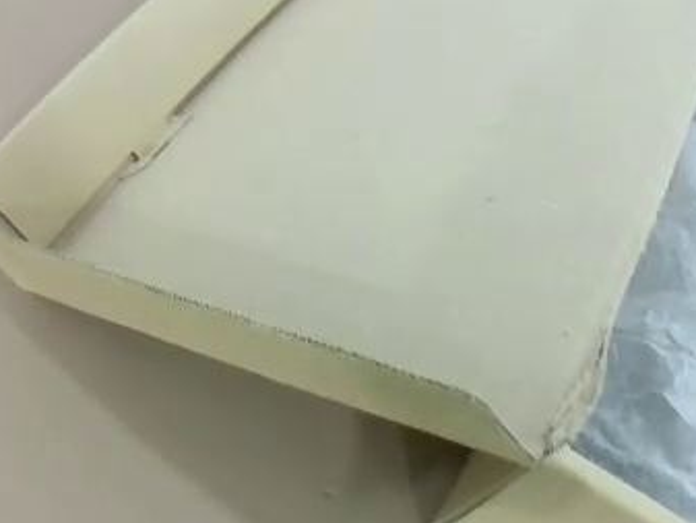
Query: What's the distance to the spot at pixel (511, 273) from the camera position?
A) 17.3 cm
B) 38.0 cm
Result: A
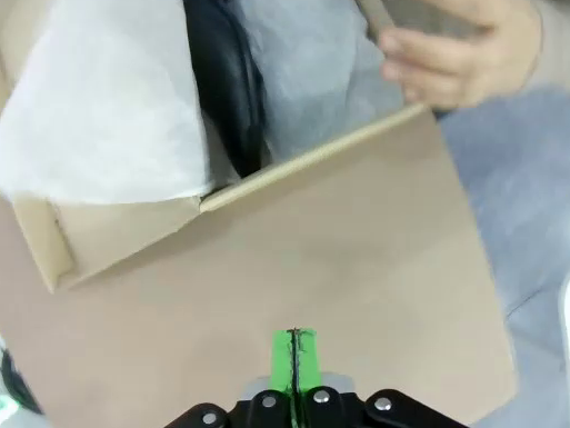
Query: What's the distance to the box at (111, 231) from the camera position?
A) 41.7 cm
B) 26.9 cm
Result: A
